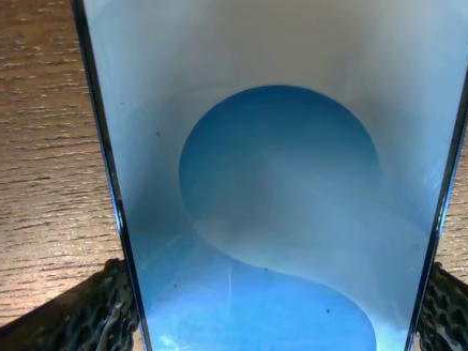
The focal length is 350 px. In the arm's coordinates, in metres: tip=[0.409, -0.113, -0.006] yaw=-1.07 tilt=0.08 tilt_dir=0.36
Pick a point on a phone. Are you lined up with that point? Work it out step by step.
Phone: pixel (283, 74)
Going straight down, the gripper lands at: (282, 282)
Error right in the image: about 0.000 m
Error up in the image: about 0.057 m
Image right, in the arm's axes = (cos(yaw), sin(yaw)) = (cos(-1.07), sin(-1.07)) = (0.480, -0.877)
Image up, in the arm's axes = (-sin(yaw), cos(yaw)) = (0.877, 0.480)
Move = error right * image right + error up * image up = 0.000 * (0.480, -0.877) + 0.057 * (0.877, 0.480) = (0.050, 0.027) m
New position = tip + move = (0.409, -0.113) + (0.050, 0.027) = (0.459, -0.086) m
Distance to move = sqrt(0.050^2 + 0.027^2) = 0.057 m
Lined up (within 0.02 m)? 0.057 >= 0.02, so no
